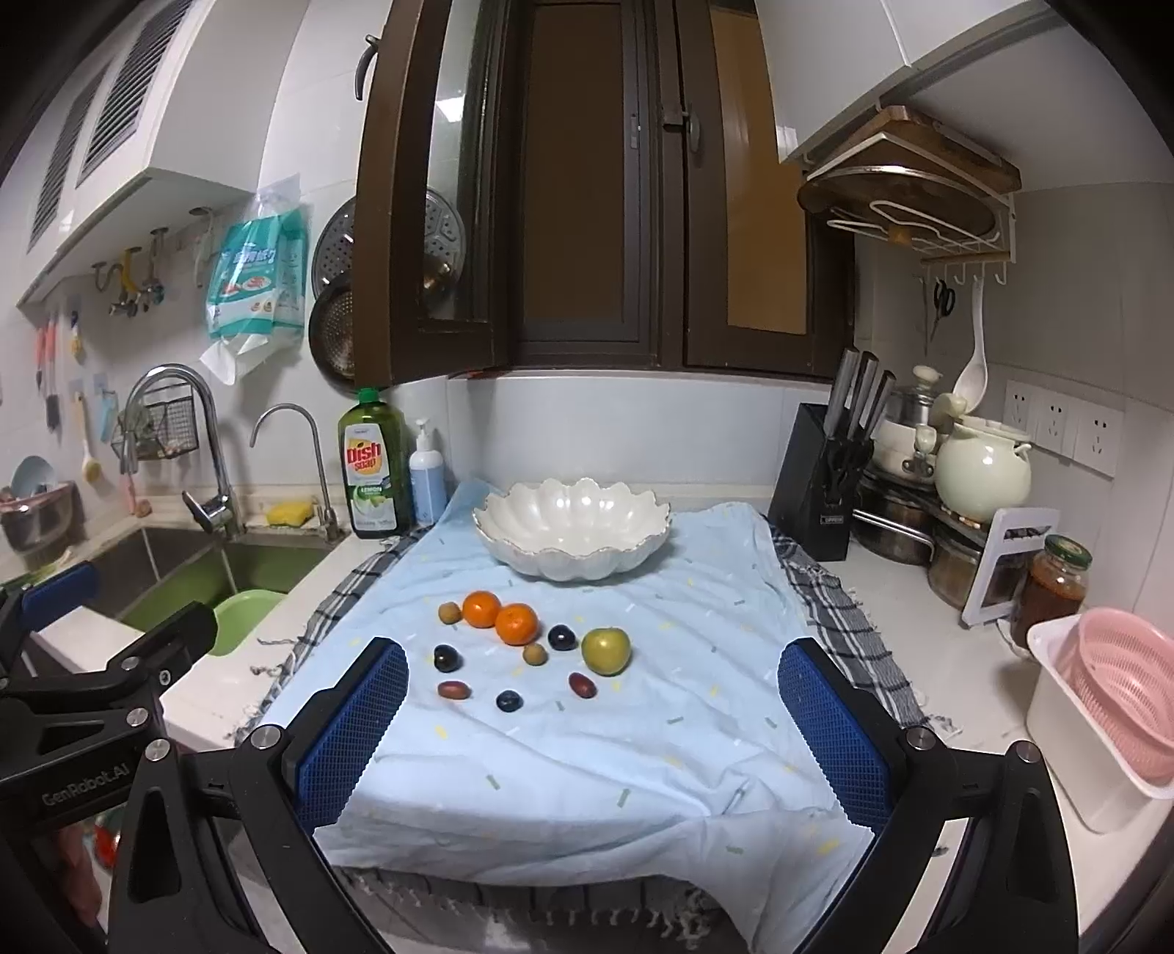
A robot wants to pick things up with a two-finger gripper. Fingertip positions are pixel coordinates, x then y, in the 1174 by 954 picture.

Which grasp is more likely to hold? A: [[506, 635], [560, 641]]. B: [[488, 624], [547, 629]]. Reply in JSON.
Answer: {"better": "B", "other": "slips"}

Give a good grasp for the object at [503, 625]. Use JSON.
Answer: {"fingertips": [[492, 622], [543, 630]]}

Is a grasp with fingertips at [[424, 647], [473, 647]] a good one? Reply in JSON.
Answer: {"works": false, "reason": "misses"}

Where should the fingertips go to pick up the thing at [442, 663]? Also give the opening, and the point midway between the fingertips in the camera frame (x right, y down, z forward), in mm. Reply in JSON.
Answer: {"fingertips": [[426, 662], [469, 663]], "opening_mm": 45, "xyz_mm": [-147, 158, 419]}

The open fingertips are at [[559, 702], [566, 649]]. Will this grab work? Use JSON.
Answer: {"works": false, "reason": "misses"}

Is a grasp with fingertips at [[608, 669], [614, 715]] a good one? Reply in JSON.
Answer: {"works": false, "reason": "finger_hits_object"}

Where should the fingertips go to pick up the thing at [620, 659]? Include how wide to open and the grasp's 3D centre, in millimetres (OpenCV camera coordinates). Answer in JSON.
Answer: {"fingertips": [[569, 654], [641, 655]], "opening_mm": 71, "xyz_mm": [12, 149, 432]}

